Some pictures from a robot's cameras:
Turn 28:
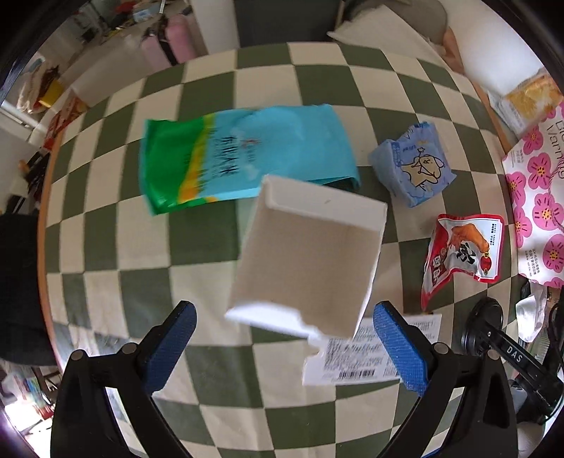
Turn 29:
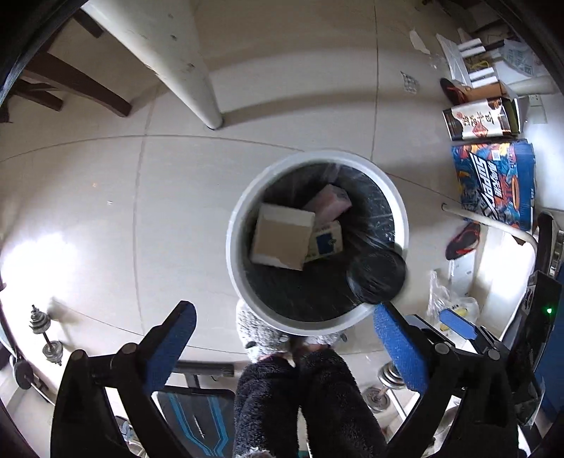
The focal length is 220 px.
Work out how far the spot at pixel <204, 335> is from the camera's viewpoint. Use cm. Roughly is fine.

57cm

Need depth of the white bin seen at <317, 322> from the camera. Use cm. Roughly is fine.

30cm

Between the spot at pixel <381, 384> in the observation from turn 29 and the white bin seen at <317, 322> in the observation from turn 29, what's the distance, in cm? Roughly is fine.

80cm

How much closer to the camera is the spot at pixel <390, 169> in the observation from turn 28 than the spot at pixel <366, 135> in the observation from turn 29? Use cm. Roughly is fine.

30cm

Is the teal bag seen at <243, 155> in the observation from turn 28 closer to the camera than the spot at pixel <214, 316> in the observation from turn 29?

yep

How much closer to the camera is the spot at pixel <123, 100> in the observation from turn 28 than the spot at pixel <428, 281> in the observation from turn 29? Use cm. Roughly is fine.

42cm

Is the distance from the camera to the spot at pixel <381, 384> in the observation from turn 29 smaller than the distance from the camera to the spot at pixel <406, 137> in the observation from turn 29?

nope

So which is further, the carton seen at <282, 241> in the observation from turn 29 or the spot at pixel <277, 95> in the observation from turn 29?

the spot at pixel <277, 95> in the observation from turn 29

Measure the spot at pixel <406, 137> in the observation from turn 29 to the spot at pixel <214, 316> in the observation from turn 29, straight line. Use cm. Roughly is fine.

76cm

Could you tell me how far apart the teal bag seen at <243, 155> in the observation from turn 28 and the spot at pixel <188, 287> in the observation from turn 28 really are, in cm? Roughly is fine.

14cm

